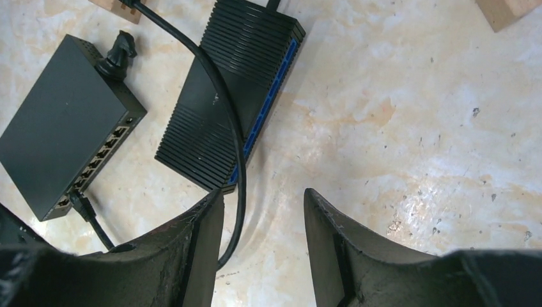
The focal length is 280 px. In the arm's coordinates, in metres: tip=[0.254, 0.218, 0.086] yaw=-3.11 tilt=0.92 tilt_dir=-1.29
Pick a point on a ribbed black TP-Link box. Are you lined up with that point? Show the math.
Ribbed black TP-Link box: pixel (253, 36)
Going straight down, the gripper lands at: (294, 182)
Offset right in the image ≈ -0.023 m
Offset up in the image ≈ 0.105 m
Image right, in the arm's axes = (cos(yaw), sin(yaw)) = (cos(-3.11), sin(-3.11)) = (-1.000, -0.032)
Image up, in the arm's axes = (-sin(yaw), cos(yaw)) = (0.032, -1.000)
Move = offset right · image right + offset up · image up = -0.023 · (-1.000, -0.032) + 0.105 · (0.032, -1.000) = (0.026, -0.104) m
New position = tip + move = (0.254, 0.218) + (0.026, -0.104) = (0.280, 0.114) m
Length of the move = √(0.026² + (-0.104)²) = 0.107 m
Lined up (within 0.02 m)? 0.107 ≥ 0.02, so no
